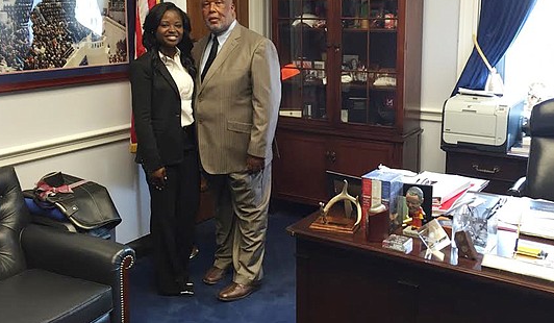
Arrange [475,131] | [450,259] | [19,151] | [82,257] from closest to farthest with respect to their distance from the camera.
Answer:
1. [450,259]
2. [82,257]
3. [19,151]
4. [475,131]

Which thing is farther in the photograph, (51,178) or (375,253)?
(51,178)

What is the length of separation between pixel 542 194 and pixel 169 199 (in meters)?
1.79

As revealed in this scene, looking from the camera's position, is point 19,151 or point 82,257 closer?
point 82,257

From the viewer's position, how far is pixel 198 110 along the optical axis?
3222 millimetres

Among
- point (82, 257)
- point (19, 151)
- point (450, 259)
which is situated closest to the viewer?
point (450, 259)

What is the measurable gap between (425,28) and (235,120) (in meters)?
1.69

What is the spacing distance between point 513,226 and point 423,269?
443 mm

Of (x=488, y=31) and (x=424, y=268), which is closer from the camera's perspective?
(x=424, y=268)

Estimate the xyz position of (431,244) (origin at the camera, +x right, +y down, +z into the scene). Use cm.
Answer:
(53, 28, 216)

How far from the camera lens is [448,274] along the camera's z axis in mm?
2039

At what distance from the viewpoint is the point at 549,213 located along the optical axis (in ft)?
7.76

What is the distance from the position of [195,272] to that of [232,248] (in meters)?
0.30

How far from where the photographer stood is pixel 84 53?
3.34 m

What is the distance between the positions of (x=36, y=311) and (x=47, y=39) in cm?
146

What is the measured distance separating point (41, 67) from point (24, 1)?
328mm

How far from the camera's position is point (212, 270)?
3.55 metres

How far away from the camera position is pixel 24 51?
120 inches

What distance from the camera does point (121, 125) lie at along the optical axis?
3619 millimetres

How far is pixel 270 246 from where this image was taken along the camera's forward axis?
4.03m

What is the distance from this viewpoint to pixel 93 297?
243 cm

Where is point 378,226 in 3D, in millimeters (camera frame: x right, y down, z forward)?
(352, 226, 2195)

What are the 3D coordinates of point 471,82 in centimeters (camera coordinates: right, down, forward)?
(123, -50, 401)
